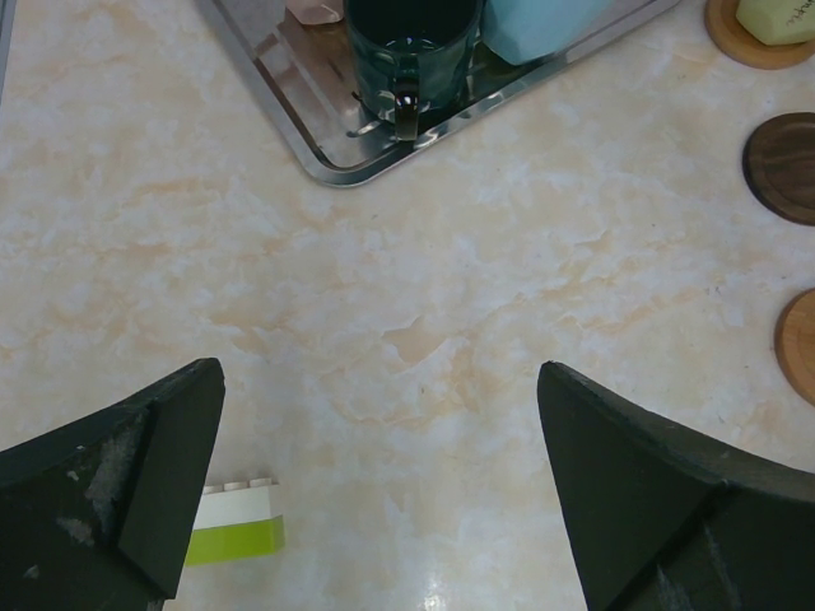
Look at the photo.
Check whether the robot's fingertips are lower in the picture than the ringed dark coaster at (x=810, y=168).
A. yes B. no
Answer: A.
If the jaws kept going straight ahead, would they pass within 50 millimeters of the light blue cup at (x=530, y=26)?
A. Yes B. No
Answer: B.
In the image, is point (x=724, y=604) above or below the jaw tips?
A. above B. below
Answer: B.
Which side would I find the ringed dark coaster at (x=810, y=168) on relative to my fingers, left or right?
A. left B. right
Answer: B.
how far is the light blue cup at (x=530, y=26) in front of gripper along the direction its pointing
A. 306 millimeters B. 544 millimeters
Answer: A.
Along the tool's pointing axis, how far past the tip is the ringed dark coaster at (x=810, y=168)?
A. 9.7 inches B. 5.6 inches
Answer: A.
